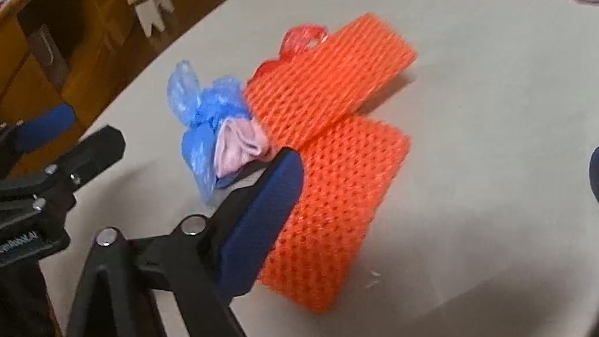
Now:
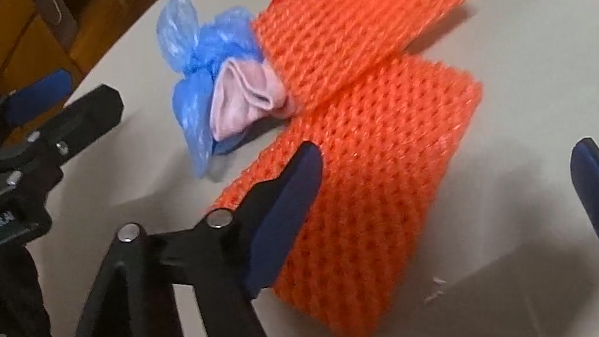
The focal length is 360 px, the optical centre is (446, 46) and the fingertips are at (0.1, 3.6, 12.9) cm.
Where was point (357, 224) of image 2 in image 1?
[318, 234]
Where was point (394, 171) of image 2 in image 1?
[344, 198]
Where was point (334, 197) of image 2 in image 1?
[303, 215]
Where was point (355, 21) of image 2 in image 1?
[317, 91]
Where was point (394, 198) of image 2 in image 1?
[343, 216]
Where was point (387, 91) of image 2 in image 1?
[341, 142]
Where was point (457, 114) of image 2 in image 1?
[389, 158]
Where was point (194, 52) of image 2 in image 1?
[198, 110]
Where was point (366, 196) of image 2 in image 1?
[324, 215]
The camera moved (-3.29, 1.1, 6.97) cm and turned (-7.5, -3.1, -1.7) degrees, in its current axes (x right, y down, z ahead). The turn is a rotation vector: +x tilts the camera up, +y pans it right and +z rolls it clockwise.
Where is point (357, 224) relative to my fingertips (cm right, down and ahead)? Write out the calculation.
Same point in image 1: (318, 234)
Lens distortion: too large to triangulate
Depth: about 13.5 cm
Right of the camera: about -3.8 cm
Down from the camera: about 7.5 cm
Offset = (right, down, depth) - fingertips = (-3.8, 7.5, 13.5) - (0.1, 3.6, 12.9) = (-3.9, 3.9, 0.6) cm
Between the fingers? no
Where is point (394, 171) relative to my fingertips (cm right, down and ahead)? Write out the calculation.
Same point in image 1: (344, 198)
Lens distortion: too large to triangulate
Depth: about 15.4 cm
Right of the camera: about -2.3 cm
Down from the camera: about 5.6 cm
Offset = (right, down, depth) - fingertips = (-2.3, 5.6, 15.4) - (0.1, 3.6, 12.9) = (-2.4, 2.0, 2.5) cm
Between the fingers? no
